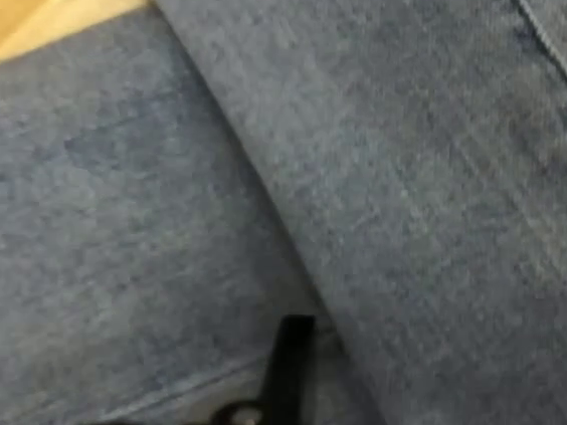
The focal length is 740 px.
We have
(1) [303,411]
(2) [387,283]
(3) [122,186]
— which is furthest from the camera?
(3) [122,186]

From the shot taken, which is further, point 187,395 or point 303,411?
point 187,395

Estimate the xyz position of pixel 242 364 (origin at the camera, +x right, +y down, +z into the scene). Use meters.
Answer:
(-0.009, 0.036, 0.175)

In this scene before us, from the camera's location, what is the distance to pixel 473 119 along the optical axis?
16.2 cm

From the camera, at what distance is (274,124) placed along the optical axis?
0.17 meters

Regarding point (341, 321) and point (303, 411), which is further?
point (341, 321)

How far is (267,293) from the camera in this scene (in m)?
0.18

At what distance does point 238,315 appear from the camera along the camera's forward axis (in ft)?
0.58

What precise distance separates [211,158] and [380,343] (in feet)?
0.20

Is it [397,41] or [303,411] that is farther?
[397,41]

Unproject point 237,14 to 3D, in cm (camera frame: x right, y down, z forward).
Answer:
(-1.0, -4.4, 17.1)

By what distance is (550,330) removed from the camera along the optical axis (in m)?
0.15

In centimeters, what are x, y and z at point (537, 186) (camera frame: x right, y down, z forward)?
(5.5, -0.6, 15.6)

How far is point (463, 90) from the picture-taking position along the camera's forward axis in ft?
0.54

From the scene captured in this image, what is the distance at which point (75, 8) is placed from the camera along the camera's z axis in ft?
0.62

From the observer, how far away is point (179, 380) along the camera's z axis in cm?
17.5

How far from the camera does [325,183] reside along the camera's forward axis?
0.16 meters

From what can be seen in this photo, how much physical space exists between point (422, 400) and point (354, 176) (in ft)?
0.17

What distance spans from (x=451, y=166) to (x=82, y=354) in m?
0.09

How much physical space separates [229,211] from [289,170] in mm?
23

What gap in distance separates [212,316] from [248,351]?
1.2 centimetres

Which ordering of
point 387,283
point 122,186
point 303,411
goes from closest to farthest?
point 303,411 < point 387,283 < point 122,186

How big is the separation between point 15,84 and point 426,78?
0.311 ft
